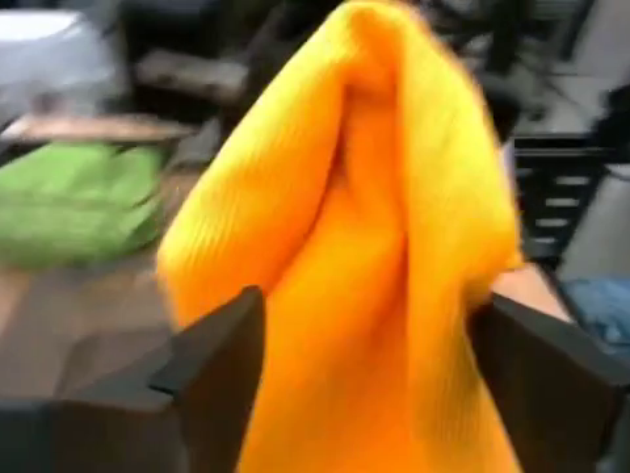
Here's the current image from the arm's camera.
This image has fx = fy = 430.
| the spot at <147, 217> distance to camera (m) | 0.492 |
| farther from camera (the spot at <152, 313> vs the spot at <63, 99>) | spot at <63, 99> |
| closer to viewer the spot at <87, 45> vs the spot at <418, 231> | spot at <418, 231> |
| nearest to cam (the spot at <565, 238>|the spot at <545, 37>) | spot at <565, 238> |
| direct distance the spot at <565, 238>–the spot at <147, 217> (m) | 0.693 |
| the spot at <545, 37> → the spot at <418, 231> length (m) | 3.122 |
| Euclidean the spot at <87, 45>–the spot at <152, 313> (m) | 2.041 |
